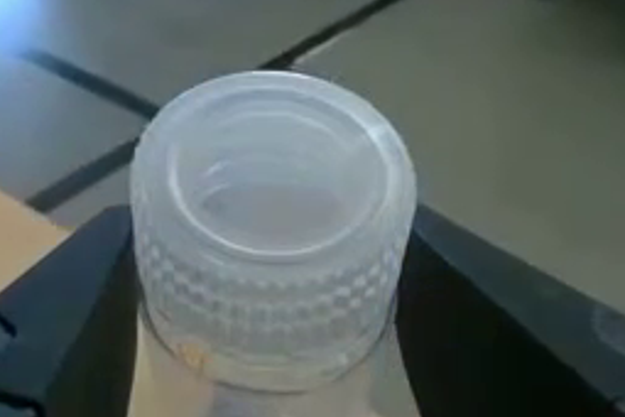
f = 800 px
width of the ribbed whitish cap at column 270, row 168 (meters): 0.029
